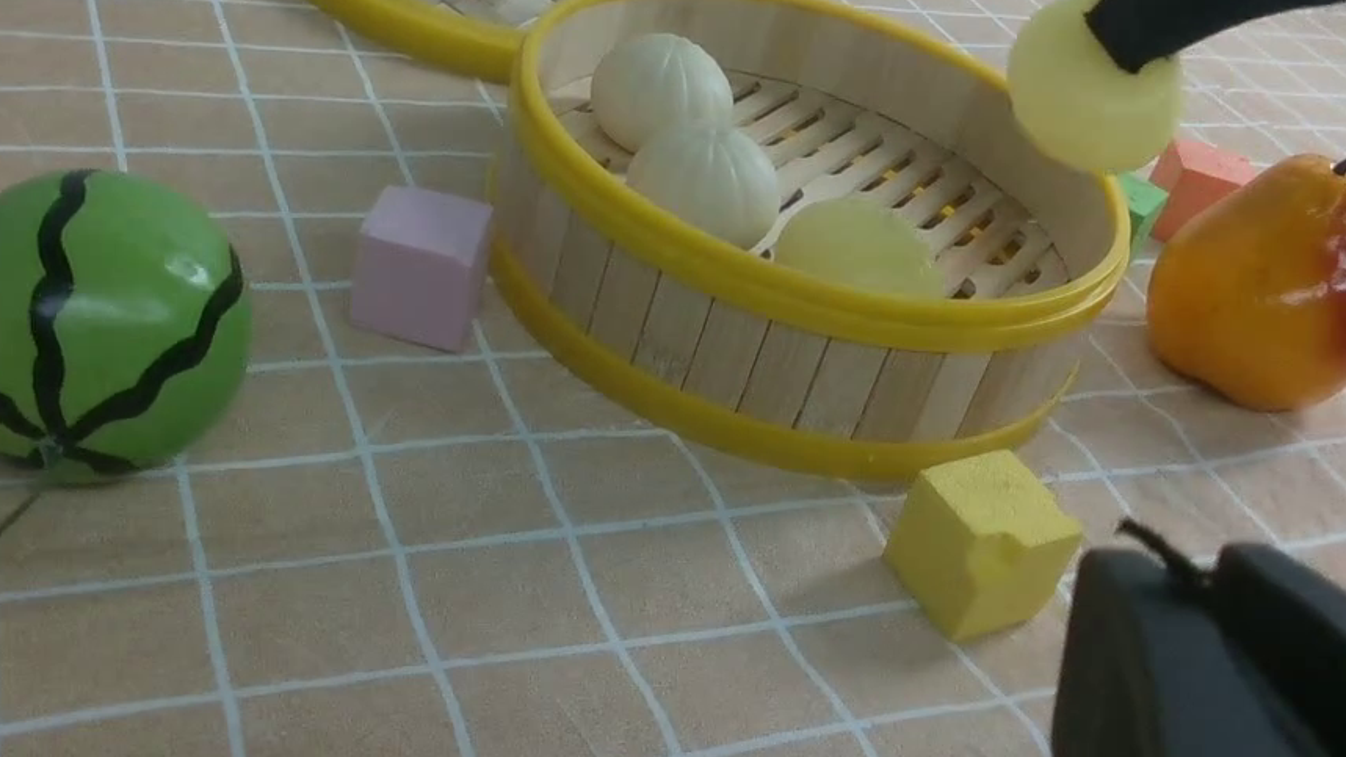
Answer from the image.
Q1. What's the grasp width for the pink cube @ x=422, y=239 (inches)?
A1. Approximately 1.5 in

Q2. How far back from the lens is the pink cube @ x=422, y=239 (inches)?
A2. Approximately 16.6 in

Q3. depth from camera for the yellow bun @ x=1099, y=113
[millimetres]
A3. Approximately 450 mm

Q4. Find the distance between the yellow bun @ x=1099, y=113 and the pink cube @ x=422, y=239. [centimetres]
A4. Approximately 21.7 cm

